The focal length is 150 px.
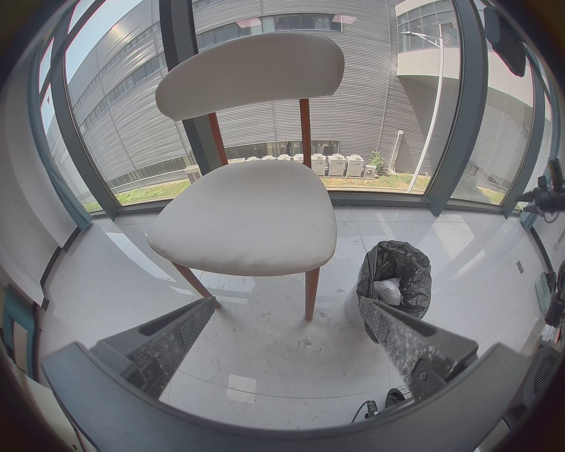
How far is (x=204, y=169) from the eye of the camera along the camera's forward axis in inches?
28.53

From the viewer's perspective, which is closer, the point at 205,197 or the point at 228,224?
the point at 228,224

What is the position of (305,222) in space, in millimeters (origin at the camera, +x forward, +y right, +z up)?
(247, 39, 7)

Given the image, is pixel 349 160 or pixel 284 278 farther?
pixel 349 160

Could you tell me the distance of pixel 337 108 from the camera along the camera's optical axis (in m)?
0.616

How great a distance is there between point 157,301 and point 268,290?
1.824 feet

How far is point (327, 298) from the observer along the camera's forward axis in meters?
0.562

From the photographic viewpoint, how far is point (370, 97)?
546 millimetres

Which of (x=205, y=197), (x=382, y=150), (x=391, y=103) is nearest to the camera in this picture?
(x=205, y=197)

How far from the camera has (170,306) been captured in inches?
21.91

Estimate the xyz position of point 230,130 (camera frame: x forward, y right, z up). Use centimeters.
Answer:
(73.0, -28.0, 52.3)

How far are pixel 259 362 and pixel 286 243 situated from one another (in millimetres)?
493

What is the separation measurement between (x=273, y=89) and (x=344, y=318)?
2.469 ft

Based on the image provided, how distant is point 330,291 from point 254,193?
0.496m

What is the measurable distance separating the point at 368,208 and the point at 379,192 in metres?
0.154

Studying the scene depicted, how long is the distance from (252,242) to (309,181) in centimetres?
19.9

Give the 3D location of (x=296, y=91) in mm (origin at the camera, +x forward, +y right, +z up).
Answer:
(296, 35, 327)

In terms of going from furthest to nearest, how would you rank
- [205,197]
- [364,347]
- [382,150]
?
[382,150]
[364,347]
[205,197]

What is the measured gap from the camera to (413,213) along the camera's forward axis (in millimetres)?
835

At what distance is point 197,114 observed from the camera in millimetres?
336

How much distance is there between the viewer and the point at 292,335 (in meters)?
0.479

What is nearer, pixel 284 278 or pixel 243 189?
pixel 243 189

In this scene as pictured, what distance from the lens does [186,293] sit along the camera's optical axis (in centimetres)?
60.6
